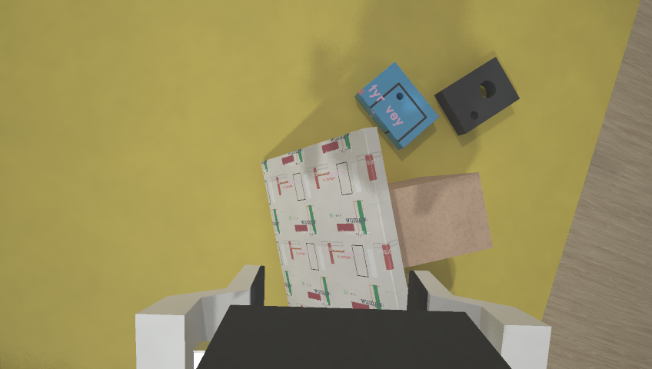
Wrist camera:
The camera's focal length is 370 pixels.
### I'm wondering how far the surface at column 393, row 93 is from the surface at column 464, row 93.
6 centimetres

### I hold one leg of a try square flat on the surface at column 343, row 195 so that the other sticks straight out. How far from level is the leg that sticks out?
30°

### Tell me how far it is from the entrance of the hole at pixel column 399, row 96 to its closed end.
1 centimetre

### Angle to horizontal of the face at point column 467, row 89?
0°

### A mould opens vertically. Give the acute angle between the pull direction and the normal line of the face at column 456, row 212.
0°

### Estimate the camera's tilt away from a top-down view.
7°

